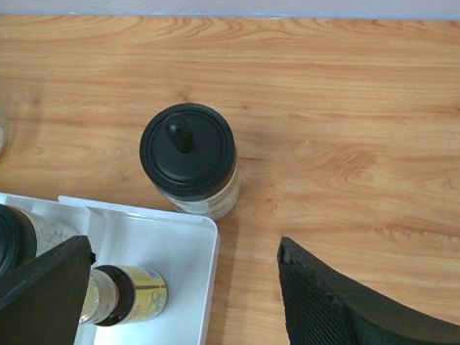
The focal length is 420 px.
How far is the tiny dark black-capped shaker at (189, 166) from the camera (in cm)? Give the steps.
True size ≈ 6.0 cm
Endpoints: (163, 193), (229, 127)
Size in the image = √((229 − 163)² + (193 − 127)²) = 93 px
Distance from the camera = focal length × true size / size in the image = 420 × 6.0 / 93 = 27.1 cm
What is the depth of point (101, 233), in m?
0.36
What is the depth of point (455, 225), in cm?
34.1
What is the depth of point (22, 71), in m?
0.43
